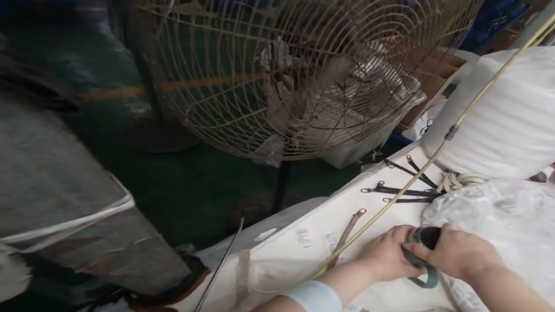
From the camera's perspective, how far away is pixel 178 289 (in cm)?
42.9

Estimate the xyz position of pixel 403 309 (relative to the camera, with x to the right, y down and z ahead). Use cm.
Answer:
(22.0, 36.5, 40.1)

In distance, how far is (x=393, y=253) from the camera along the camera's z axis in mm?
381

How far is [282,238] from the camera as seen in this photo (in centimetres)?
51.1

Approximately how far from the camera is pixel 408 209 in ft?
1.892

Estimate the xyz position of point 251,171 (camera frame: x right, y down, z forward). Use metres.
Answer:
(-0.114, 0.112, 1.405)

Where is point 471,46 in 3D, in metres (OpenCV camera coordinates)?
(2.344, -1.791, 2.667)

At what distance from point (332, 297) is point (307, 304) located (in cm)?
3.8

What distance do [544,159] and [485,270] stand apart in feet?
1.507

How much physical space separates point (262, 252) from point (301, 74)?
480mm

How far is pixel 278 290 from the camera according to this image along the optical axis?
425 mm

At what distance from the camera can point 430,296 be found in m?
0.422

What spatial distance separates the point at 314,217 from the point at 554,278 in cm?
47.4

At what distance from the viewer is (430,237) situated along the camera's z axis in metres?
0.363

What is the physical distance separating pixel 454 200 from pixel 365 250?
277mm

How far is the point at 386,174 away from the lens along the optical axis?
64.8 centimetres

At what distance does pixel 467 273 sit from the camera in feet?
0.845
